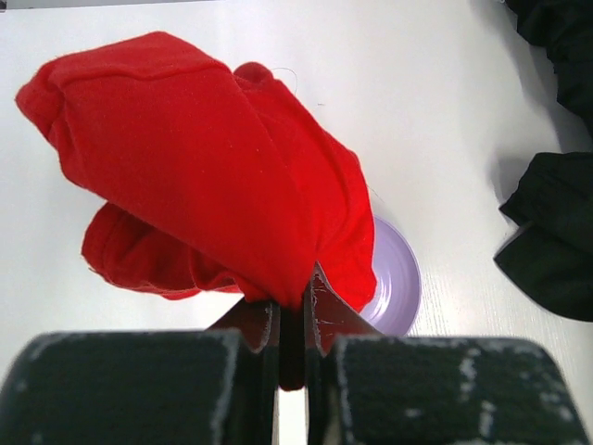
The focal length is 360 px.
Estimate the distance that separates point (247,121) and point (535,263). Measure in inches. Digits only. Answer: 19.8
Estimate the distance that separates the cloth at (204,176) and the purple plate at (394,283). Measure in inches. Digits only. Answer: 16.2
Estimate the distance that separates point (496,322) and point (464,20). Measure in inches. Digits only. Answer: 17.7
